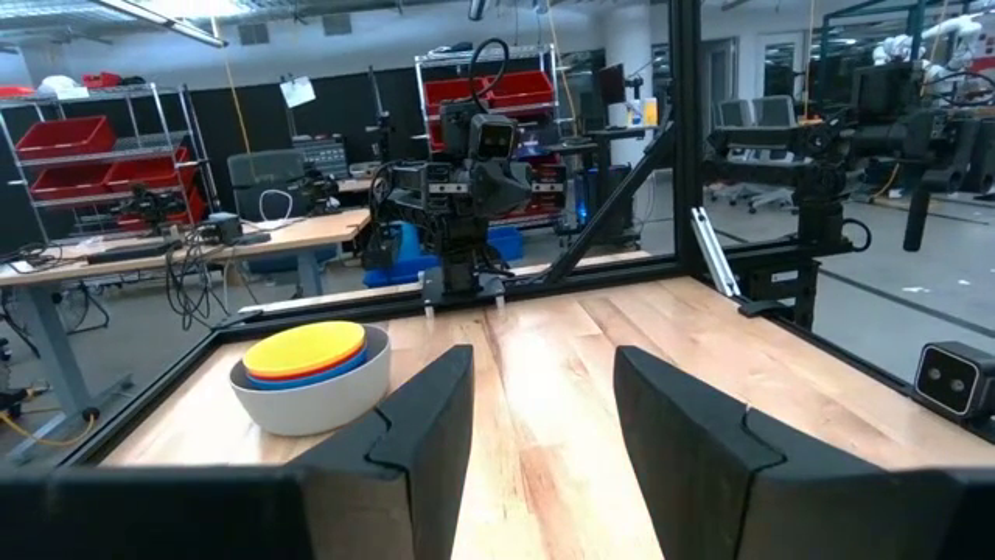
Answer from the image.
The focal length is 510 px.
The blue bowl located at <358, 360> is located 43.0 centimetres from the end effector's fingertips.
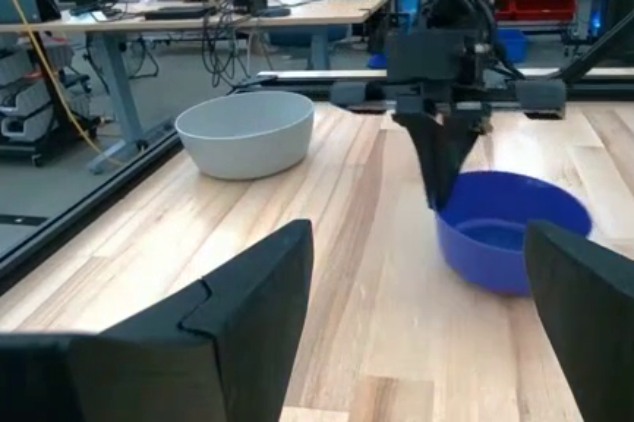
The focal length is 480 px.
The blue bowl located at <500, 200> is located 31.8 centimetres from the end effector's fingertips.
